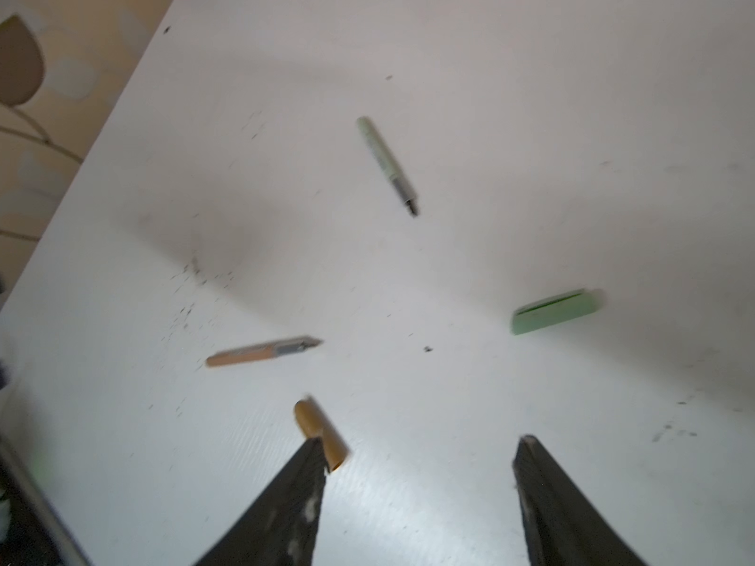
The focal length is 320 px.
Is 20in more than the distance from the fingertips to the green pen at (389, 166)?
yes

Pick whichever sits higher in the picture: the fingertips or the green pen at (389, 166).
the green pen at (389, 166)

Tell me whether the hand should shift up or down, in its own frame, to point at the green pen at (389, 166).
up

